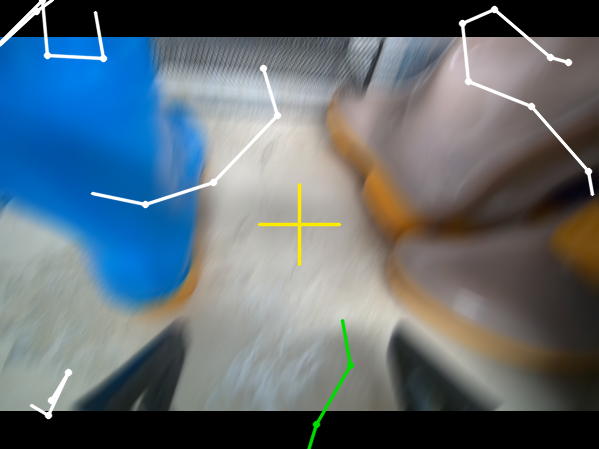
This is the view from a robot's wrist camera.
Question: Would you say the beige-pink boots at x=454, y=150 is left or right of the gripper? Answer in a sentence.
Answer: With respect to the fingers, the beige-pink boots at x=454, y=150 are located on the right.

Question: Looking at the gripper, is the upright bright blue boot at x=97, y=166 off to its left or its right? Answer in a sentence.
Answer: Aligning the TCP with the upright bright blue boot at x=97, y=166 requires a shift to the left.

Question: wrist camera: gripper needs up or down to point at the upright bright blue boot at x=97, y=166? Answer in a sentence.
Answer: To line up on the upright bright blue boot at x=97, y=166, the camera view shows the gripper should go up.

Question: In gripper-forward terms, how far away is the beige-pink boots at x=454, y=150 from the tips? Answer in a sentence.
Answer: Moving straight along its axis, the tool tip reaches the level of the beige-pink boots at x=454, y=150 after 0.103 metres.

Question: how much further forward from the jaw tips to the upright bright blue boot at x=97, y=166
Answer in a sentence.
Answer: The fingertips would come level with the upright bright blue boot at x=97, y=166 after a forward move of 0.015 metres.

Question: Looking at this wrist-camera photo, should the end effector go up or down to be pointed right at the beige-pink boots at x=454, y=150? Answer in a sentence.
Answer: To be aimed dead at the beige-pink boots at x=454, y=150, I should move in my camera view up.

